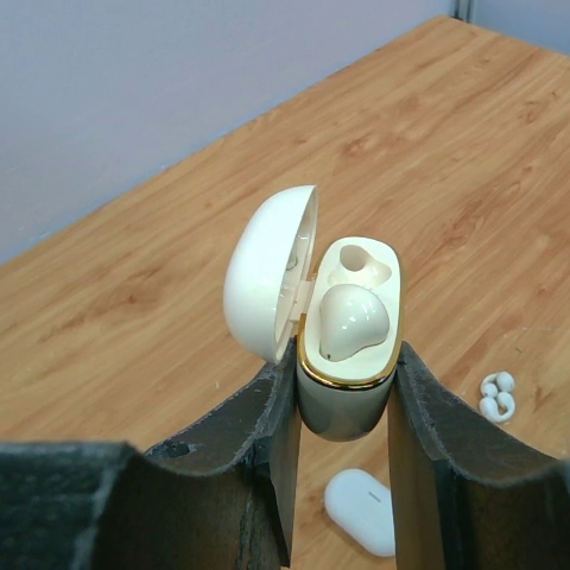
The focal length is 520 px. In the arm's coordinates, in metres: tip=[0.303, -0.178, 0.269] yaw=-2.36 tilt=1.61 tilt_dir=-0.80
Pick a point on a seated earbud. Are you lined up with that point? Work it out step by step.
Seated earbud: at (352, 308)
Where the gripper would land, going straight down: (347, 349)
Gap right in the picture ≈ 0.004 m
Gap up in the picture ≈ -0.018 m (measured parallel to the ground, though from here the point appears above the landing spot)
Picture right, in the arm's axes = (cos(yaw), sin(yaw)) = (cos(-2.36), sin(-2.36)) = (-0.710, -0.704)
Picture up, in the arm's axes = (-sin(yaw), cos(yaw)) = (0.704, -0.710)
Move = gap right × picture right + gap up × picture up = 0.004 × (-0.710, -0.704) + (-0.018) × (0.704, -0.710) = (-0.016, 0.010) m
New position = tip + move = (0.303, -0.178) + (-0.016, 0.010) = (0.287, -0.168) m
Length of the move = √((-0.016)² + 0.010²) = 0.019 m
Lined up (within 0.02 m)? 0.019 < 0.02, so yes
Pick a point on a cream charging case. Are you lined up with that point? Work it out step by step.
Cream charging case: at (278, 290)
Where the gripper would land, going straight down: (347, 349)
Gap right in the picture ≈ -0.009 m
Gap up in the picture ≈ -0.019 m (measured parallel to the ground, though from here the point appears above the landing spot)
Picture right, in the arm's axes = (cos(yaw), sin(yaw)) = (cos(-2.36), sin(-2.36)) = (-0.710, -0.704)
Picture up, in the arm's axes = (-sin(yaw), cos(yaw)) = (0.704, -0.710)
Move = gap right × picture right + gap up × picture up = -0.009 × (-0.710, -0.704) + (-0.019) × (0.704, -0.710) = (-0.007, 0.020) m
New position = tip + move = (0.303, -0.178) + (-0.007, 0.020) = (0.296, -0.158) m
Length of the move = √((-0.007)² + 0.020²) = 0.021 m
Lined up (within 0.02 m)? 0.021 ≥ 0.02, so no
